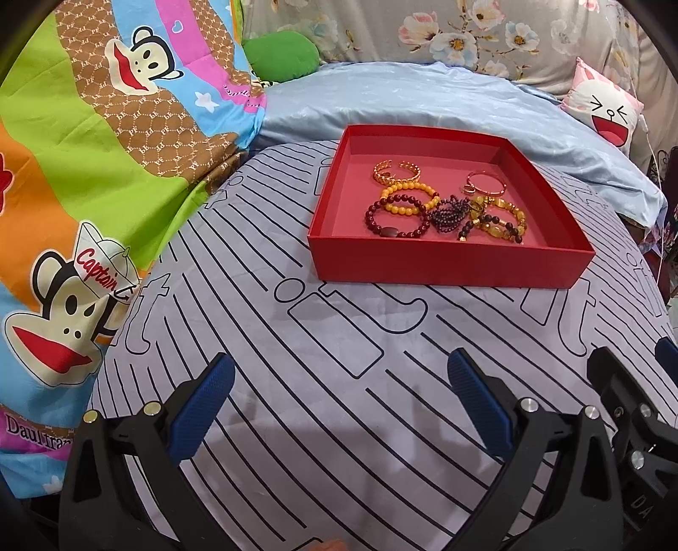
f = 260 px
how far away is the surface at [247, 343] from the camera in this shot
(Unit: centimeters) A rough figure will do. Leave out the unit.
18

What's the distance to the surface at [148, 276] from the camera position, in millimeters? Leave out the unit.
241

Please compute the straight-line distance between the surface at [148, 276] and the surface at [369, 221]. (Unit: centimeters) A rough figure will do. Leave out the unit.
25

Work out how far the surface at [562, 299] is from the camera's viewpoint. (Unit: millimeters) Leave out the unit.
171

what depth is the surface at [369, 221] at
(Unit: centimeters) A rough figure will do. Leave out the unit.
25

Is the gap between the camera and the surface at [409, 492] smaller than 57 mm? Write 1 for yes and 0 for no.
0

